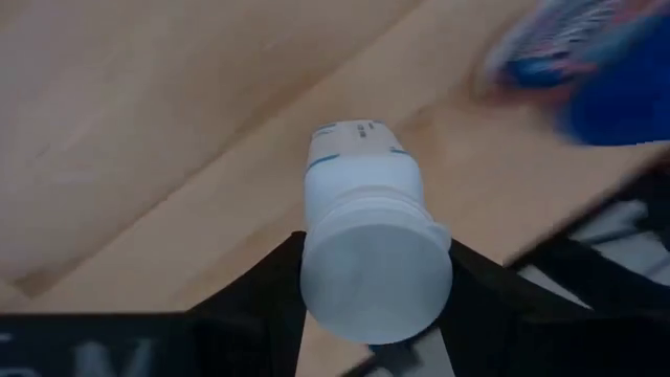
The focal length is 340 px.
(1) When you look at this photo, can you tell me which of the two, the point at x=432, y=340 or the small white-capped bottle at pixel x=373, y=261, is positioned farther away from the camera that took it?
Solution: From the camera's viewpoint, the farther of the point at x=432, y=340 and the small white-capped bottle at pixel x=373, y=261 is the point at x=432, y=340.
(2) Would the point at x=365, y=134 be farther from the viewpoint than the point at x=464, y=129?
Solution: No.
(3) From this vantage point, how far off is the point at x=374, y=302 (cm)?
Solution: The camera is separated from the point at x=374, y=302 by 8.3 cm.
